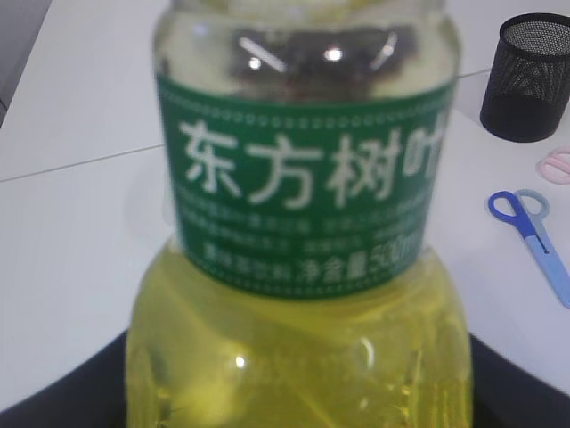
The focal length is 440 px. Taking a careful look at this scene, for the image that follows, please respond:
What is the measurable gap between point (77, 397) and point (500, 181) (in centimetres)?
45.1

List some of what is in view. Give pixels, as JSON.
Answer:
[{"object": "bottle", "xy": [303, 232]}]

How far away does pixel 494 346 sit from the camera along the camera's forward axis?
334mm

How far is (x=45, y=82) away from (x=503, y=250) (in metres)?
0.687

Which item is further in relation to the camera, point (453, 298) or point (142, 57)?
point (142, 57)

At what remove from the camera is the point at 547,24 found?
44.0 centimetres

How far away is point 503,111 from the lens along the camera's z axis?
465 millimetres

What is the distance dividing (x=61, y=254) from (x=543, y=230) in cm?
46.6

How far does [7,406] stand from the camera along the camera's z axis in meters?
0.353

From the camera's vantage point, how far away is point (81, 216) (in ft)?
1.598

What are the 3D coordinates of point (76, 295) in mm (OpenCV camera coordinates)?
(-197, 90, 416)

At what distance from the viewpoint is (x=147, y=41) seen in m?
0.747

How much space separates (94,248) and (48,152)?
7.84 inches

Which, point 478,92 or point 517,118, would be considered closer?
point 517,118

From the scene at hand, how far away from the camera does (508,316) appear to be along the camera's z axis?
34.9 cm

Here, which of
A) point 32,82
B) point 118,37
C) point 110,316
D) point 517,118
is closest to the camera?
point 110,316

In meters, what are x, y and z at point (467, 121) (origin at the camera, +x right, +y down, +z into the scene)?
(0.210, -0.090, 0.511)

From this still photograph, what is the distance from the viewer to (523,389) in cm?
7.1
